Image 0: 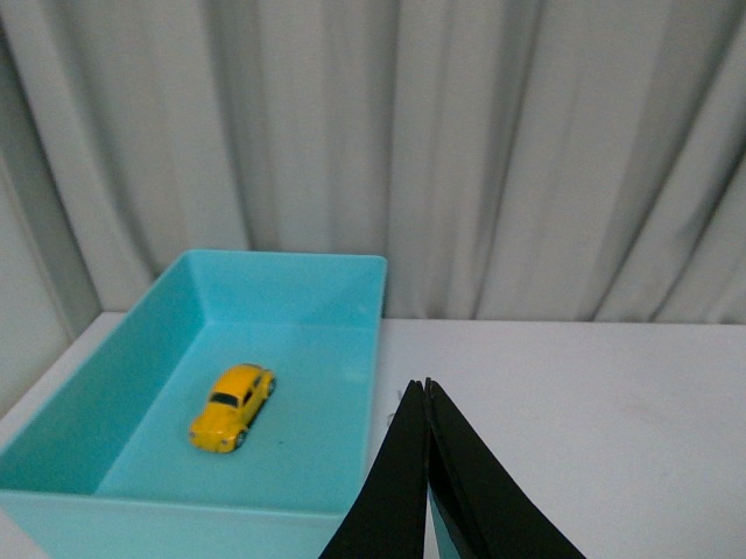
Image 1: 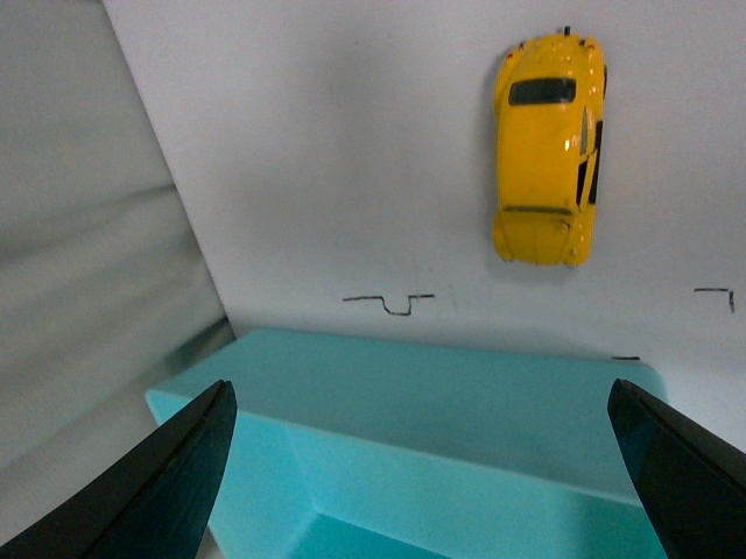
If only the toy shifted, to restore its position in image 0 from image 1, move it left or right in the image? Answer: left
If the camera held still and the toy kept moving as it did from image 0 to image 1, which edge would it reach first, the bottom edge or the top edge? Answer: the top edge
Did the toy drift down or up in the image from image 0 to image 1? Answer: up
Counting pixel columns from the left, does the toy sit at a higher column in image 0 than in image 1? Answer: no
